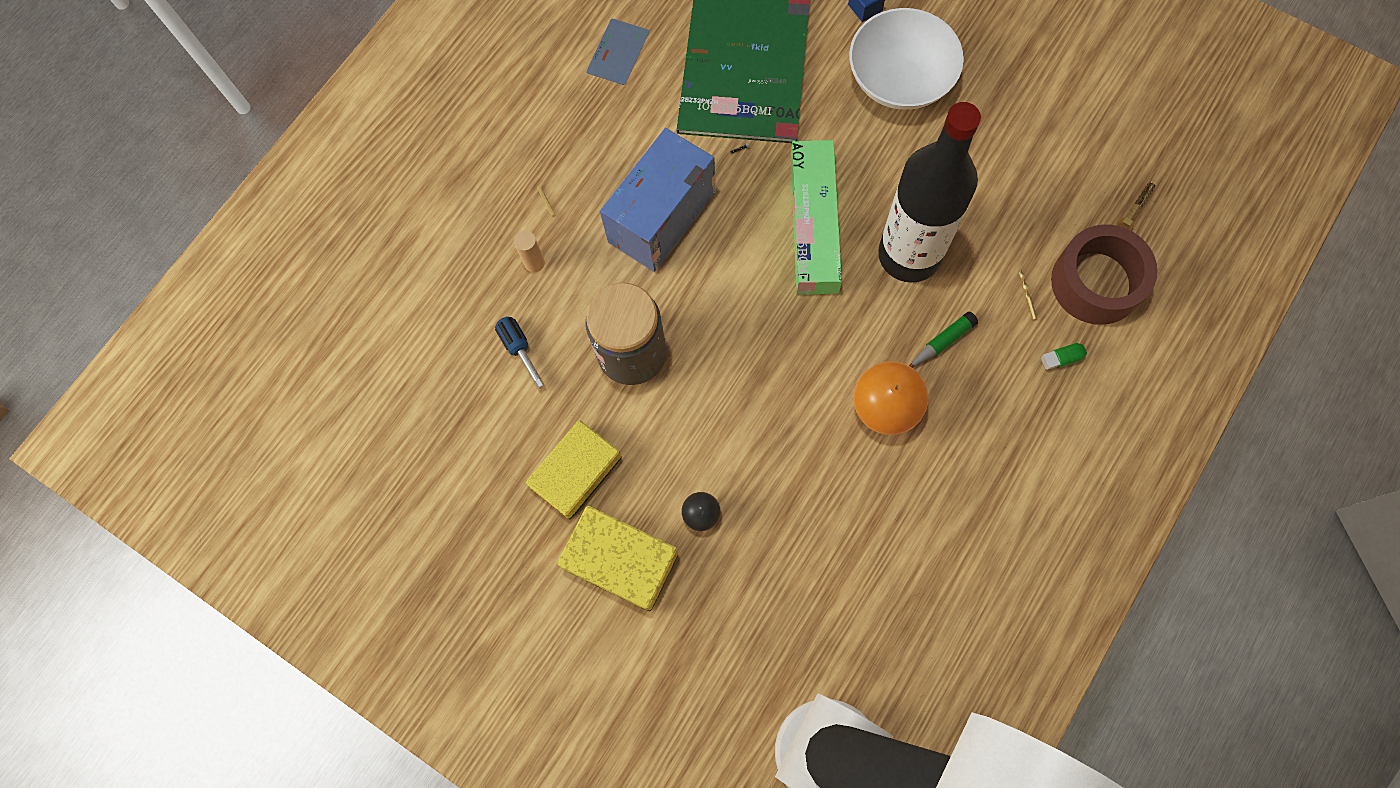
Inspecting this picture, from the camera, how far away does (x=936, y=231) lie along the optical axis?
1099 mm

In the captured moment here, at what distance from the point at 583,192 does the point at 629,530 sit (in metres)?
0.429

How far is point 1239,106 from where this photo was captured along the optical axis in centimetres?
128.5

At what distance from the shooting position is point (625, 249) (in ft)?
4.061

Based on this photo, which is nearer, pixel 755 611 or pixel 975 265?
pixel 755 611

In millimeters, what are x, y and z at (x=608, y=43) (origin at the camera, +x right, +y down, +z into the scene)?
(-117, -448, 1336)

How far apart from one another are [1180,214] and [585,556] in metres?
0.807

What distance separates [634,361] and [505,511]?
227 mm

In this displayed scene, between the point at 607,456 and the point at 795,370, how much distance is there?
239mm

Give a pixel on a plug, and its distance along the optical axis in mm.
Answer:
(1064, 356), 1182 mm

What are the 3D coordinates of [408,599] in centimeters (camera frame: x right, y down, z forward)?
(-31.9, 22.5, 114.3)

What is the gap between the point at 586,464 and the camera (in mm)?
1148

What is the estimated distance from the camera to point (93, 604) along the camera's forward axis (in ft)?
5.943

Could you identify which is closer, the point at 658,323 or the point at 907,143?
the point at 658,323

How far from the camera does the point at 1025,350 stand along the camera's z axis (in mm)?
1203

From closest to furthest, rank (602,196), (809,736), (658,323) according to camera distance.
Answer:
(809,736) < (658,323) < (602,196)

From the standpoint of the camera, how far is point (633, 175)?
1.187 meters

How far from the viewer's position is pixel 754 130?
128.3cm
